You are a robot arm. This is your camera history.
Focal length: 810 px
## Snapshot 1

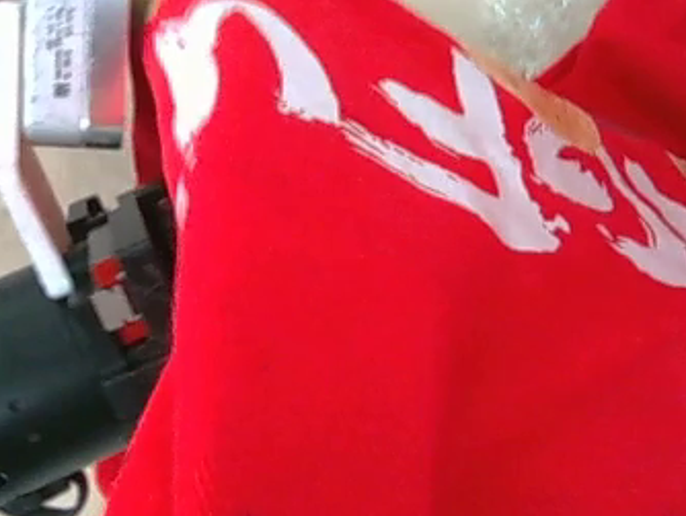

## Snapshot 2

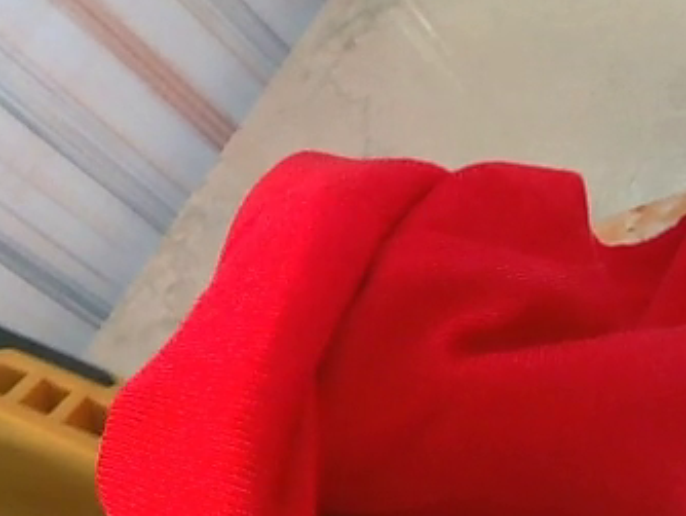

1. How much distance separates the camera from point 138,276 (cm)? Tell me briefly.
Roughly 73.0 centimeters.
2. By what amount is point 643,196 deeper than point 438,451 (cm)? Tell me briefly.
33.8 centimeters behind.
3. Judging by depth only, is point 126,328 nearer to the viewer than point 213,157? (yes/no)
Yes.
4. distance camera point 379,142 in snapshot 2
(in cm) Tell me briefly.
Approximately 61.0 centimeters.
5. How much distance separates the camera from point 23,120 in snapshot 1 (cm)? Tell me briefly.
Depth: 17.8 centimeters.
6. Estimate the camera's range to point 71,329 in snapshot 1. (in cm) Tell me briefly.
Around 19.0 centimeters.
